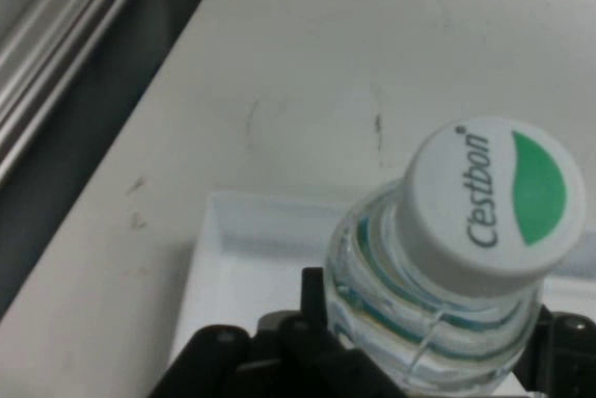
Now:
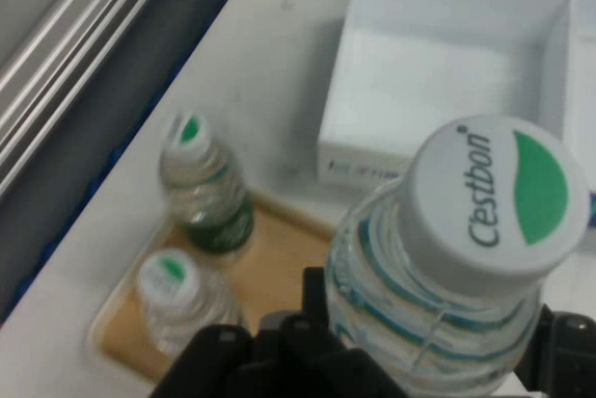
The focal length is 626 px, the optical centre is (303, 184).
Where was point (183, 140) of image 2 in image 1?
out of view
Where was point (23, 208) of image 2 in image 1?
out of view
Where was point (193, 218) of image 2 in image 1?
out of view
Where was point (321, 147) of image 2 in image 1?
out of view
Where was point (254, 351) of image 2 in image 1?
on the gripper
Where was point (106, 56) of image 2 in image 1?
out of view
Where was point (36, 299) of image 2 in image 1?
out of view
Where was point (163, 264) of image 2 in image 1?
out of view
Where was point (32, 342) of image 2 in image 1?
out of view
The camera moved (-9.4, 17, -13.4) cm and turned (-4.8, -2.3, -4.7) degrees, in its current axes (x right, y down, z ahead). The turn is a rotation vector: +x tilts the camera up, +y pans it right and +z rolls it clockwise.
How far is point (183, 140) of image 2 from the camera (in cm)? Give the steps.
In image 1: out of view, so can't triangulate
Depth ≈ 38.5 cm
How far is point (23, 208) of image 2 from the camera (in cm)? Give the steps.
In image 1: out of view, so can't triangulate
Depth ≈ 62.7 cm
